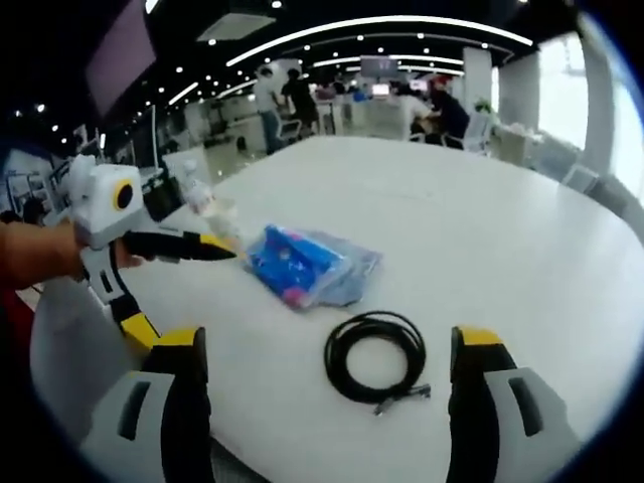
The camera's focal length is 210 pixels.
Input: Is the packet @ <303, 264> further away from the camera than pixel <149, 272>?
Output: No
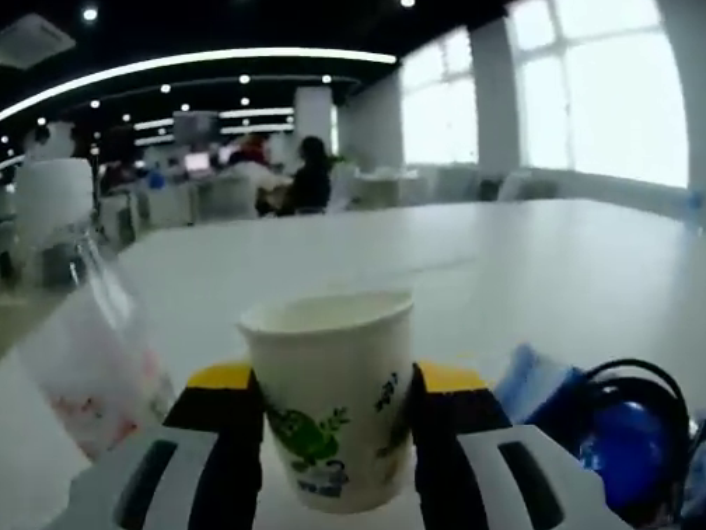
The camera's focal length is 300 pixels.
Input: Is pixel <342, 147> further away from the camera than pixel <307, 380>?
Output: Yes
